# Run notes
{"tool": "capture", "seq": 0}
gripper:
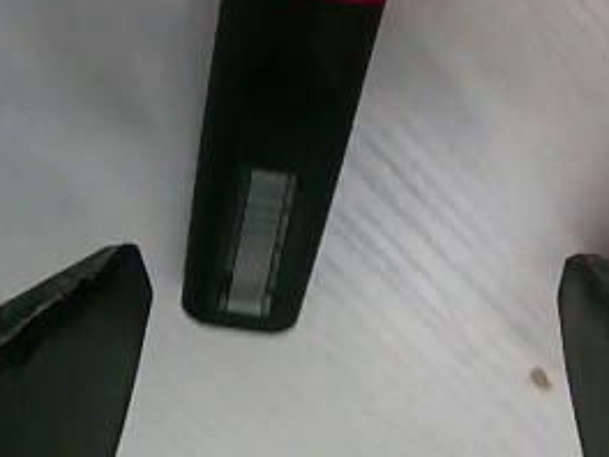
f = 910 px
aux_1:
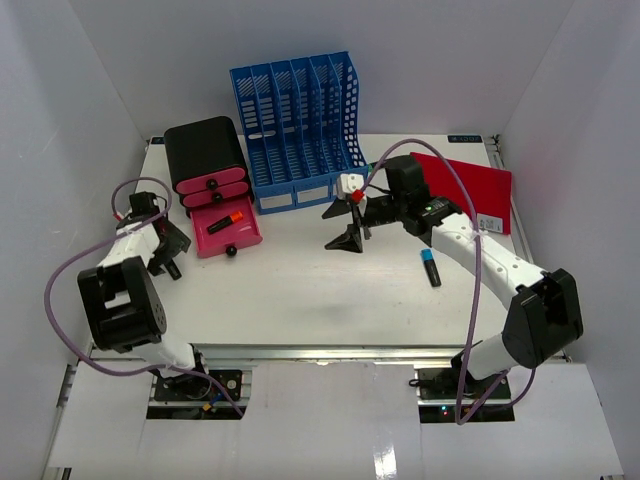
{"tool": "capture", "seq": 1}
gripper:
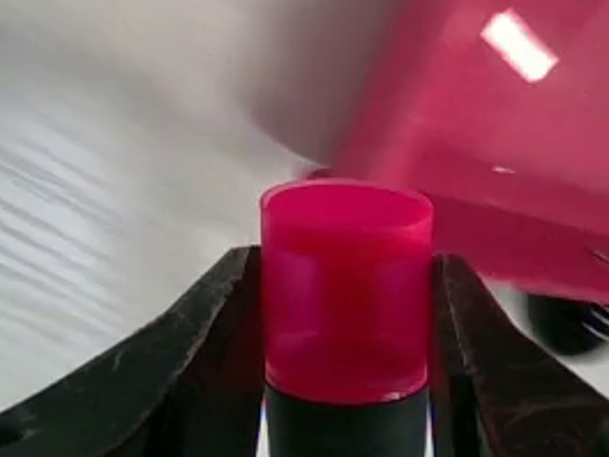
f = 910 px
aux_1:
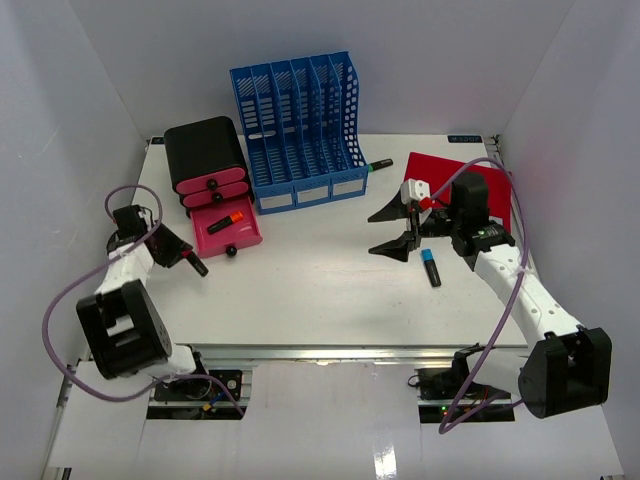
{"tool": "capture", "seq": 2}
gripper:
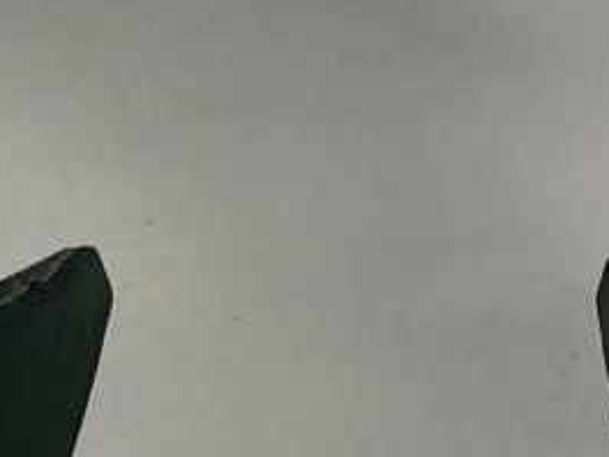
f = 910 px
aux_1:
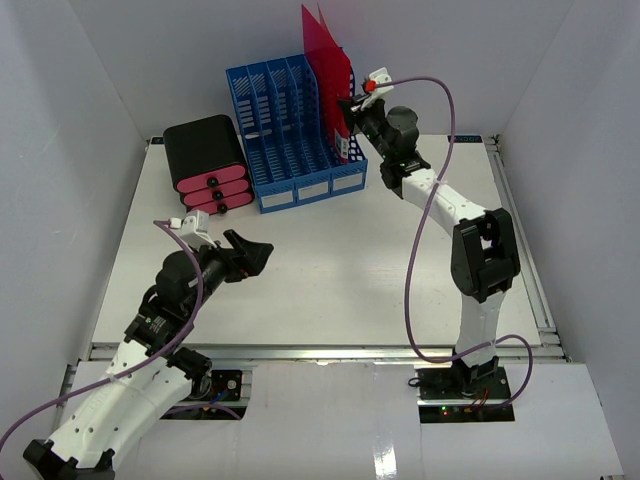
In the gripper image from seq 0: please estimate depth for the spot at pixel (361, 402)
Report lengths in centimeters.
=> 20.9 centimeters.
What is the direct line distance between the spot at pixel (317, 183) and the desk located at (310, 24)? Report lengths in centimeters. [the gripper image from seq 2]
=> 8.7 centimeters.
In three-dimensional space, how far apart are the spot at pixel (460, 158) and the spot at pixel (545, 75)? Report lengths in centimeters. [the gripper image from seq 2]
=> 11.1 centimeters.
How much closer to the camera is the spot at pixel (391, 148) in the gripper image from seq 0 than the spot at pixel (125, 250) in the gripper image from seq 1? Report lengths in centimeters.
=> 3.2 centimeters.
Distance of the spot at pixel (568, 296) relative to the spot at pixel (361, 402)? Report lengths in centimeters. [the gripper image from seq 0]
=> 7.6 centimeters.
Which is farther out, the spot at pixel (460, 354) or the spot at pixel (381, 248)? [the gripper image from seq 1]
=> The spot at pixel (381, 248).
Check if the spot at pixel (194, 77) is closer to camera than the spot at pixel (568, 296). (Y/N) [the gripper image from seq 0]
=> N.
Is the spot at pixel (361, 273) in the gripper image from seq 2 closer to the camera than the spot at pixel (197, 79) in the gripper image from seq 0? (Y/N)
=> N.
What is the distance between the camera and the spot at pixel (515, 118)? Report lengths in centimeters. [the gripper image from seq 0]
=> 17.5 centimeters.
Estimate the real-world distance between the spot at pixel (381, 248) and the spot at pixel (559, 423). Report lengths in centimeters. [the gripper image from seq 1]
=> 4.7 centimeters.
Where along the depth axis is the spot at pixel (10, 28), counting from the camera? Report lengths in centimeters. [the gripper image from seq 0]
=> 16.7 centimeters.
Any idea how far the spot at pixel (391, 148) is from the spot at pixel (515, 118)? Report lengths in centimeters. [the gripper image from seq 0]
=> 2.5 centimeters.
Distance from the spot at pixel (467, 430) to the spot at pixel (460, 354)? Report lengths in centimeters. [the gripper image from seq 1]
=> 2.2 centimeters.
